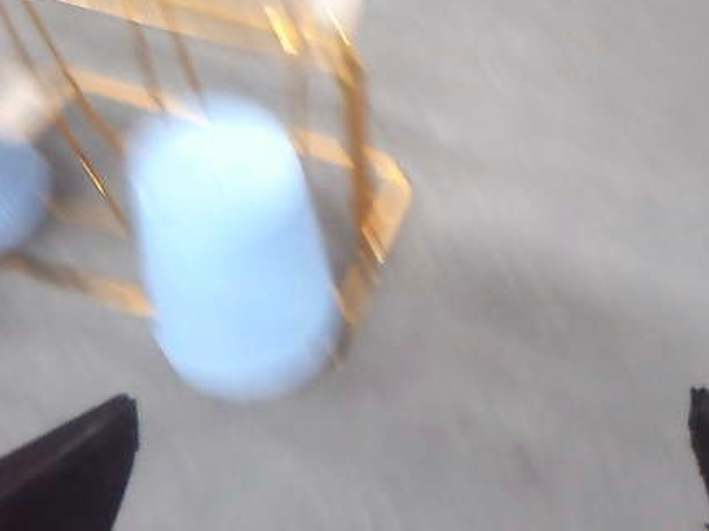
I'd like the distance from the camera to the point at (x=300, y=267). 29.7 centimeters.
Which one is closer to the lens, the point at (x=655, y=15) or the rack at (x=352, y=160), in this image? The rack at (x=352, y=160).
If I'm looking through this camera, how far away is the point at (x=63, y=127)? 45.5 centimeters.
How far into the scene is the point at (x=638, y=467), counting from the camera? 34.8 centimeters.
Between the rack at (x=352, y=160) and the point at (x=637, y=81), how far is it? 23.3 centimeters.
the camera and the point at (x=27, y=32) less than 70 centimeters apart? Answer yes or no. Yes.
